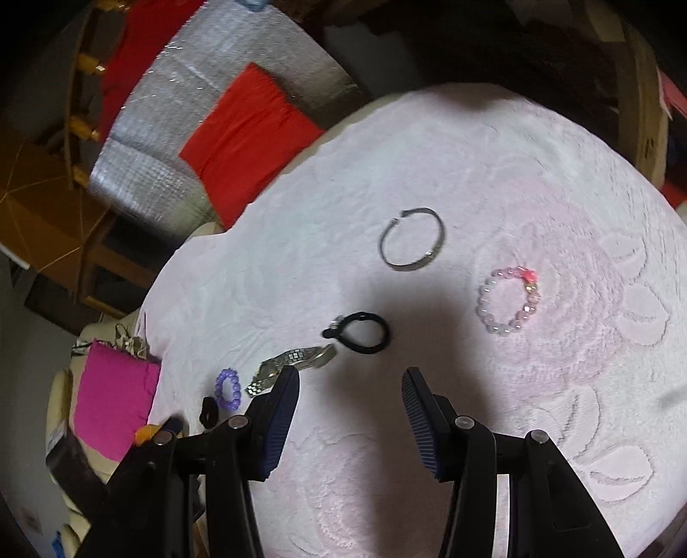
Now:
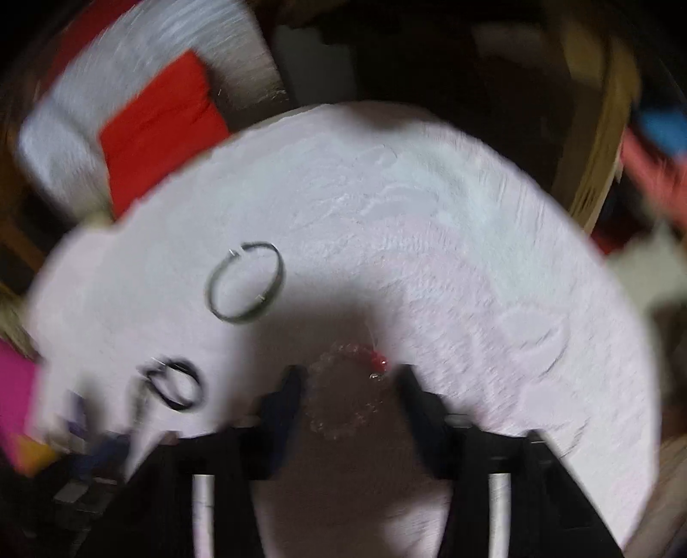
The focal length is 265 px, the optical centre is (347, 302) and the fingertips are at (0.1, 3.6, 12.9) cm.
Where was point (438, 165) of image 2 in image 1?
[531, 135]
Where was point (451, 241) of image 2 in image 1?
[557, 192]
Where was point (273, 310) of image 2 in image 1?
[442, 255]
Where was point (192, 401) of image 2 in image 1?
[382, 343]
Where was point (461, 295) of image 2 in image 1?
[573, 228]
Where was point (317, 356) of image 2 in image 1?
[485, 280]
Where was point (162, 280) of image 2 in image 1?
[319, 253]
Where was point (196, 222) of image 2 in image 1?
[337, 203]
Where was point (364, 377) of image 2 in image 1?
[523, 287]
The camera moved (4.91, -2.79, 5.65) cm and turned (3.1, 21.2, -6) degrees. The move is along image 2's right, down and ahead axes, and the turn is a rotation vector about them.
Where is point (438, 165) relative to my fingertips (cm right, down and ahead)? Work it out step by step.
Same point in image 1: (531, 135)
Lens distortion: too large to triangulate
Depth ≈ 19.2 cm
Right of the camera ≈ 7.7 cm
Down from the camera ≈ -11.5 cm
Offset = (right, down, depth) - fingertips = (7.7, -11.5, 19.2) - (0.1, 3.6, 12.9) = (7.6, -15.1, 6.3) cm
Is that point where the fingertips would close? no
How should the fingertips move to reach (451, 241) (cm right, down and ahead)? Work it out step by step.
Same point in image 1: (557, 192)
Lens distortion: too large to triangulate
Depth ≈ 15.3 cm
Right of the camera ≈ 6.4 cm
Down from the camera ≈ -3.8 cm
Offset = (right, down, depth) - fingertips = (6.4, -3.8, 15.3) - (0.1, 3.6, 12.9) = (6.3, -7.4, 2.4) cm
Is that point where the fingertips would close? no
